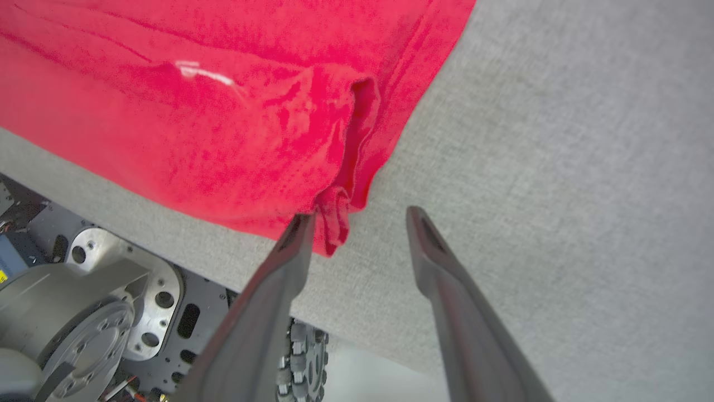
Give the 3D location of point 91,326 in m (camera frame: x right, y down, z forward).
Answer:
(-0.282, 0.138, 0.280)

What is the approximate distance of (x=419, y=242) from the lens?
0.093 metres

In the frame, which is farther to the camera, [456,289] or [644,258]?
[644,258]

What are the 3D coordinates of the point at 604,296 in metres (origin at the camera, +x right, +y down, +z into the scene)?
(0.135, 0.053, 0.142)

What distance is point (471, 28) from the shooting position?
0.115 m

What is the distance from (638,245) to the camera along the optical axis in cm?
13.4

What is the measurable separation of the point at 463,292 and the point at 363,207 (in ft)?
0.229

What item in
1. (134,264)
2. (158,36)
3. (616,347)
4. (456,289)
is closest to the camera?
(456,289)

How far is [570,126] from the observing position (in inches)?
4.81

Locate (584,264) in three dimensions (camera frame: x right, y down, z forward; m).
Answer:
(0.119, 0.034, 0.137)

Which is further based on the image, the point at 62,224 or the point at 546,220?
the point at 62,224

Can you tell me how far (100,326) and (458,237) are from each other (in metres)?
0.389

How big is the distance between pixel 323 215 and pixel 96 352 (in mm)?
373

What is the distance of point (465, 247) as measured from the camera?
0.139 metres

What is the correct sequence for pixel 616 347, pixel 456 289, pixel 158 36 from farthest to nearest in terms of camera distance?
pixel 616 347, pixel 158 36, pixel 456 289

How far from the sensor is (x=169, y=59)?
0.389 feet

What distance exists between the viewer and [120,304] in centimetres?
31.8

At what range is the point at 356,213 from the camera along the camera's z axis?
0.458 ft

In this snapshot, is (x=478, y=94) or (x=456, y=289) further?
(x=478, y=94)

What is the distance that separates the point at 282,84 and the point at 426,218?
8.2 centimetres

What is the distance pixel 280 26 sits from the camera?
114 millimetres

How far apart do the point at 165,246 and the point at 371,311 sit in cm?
13.0

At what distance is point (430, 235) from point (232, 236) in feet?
0.358
